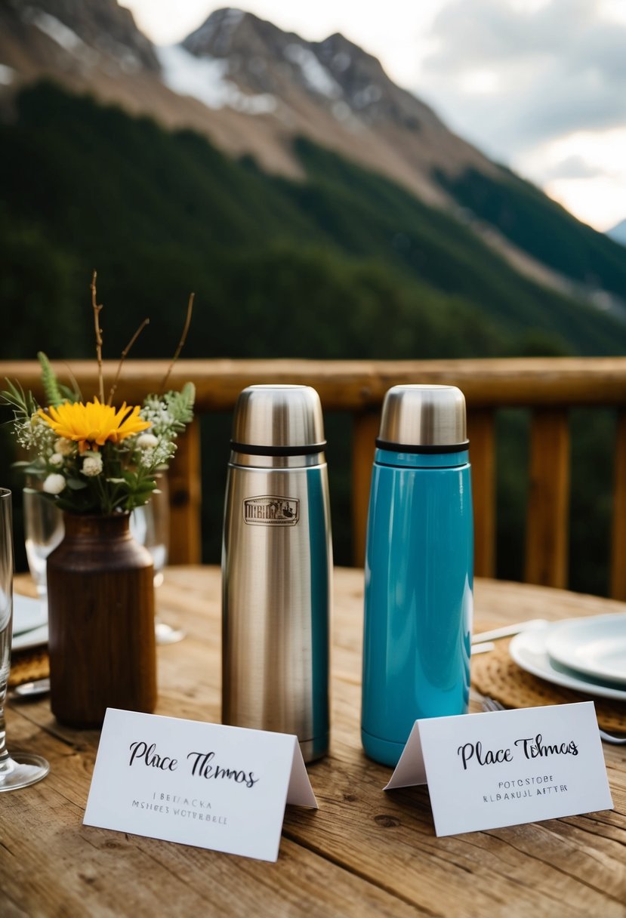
The width of the thermos lid seen at (278, 420) is 6.0 centimetres.
Width-wise, the stainless steel thermos seen at (416, 568) comes in at 7.0 centimetres.
The distance between the lens and the wooden vase seen at (100, 621) is 92.0 centimetres.
